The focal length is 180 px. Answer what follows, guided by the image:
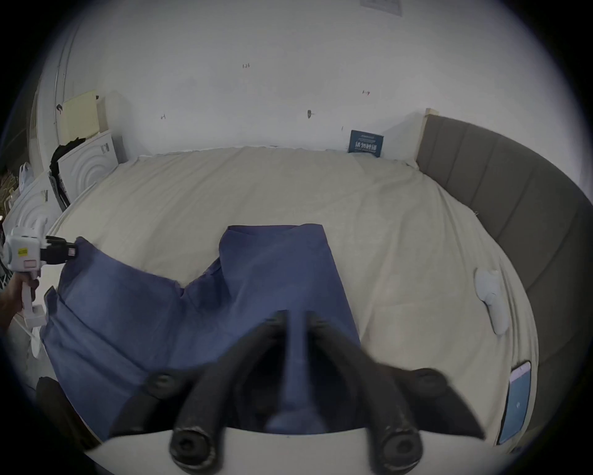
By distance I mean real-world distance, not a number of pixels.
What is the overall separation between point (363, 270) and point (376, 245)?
0.061m

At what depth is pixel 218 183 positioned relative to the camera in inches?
17.63

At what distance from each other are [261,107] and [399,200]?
823 millimetres

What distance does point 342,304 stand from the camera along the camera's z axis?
0.188 meters

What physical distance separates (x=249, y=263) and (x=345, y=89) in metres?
0.922

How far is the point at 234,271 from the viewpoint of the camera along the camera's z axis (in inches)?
8.18

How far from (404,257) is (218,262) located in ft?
0.948

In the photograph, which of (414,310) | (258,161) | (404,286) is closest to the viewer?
(414,310)

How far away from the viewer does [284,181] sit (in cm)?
45.1

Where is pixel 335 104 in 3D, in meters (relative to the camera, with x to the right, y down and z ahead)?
(0.196, -0.666, 0.702)

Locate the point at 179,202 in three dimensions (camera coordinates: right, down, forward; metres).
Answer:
(-0.292, -0.088, 0.372)

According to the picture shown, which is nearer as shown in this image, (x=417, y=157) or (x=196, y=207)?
(x=196, y=207)

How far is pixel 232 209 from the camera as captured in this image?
0.350 m

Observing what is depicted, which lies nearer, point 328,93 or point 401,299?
point 401,299

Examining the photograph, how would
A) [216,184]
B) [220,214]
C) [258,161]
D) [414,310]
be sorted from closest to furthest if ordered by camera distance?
1. [414,310]
2. [220,214]
3. [216,184]
4. [258,161]

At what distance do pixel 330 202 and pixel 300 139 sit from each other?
65.9 cm

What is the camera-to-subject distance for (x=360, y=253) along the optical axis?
0.264 meters

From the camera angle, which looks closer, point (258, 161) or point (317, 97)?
point (258, 161)

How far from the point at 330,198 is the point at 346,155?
0.461 m

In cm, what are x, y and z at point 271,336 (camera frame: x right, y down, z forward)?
(-1.2, 4.9, 7.9)

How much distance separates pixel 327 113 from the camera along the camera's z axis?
2.436ft

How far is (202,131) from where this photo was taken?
85.2cm

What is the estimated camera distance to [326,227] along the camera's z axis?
0.308 m
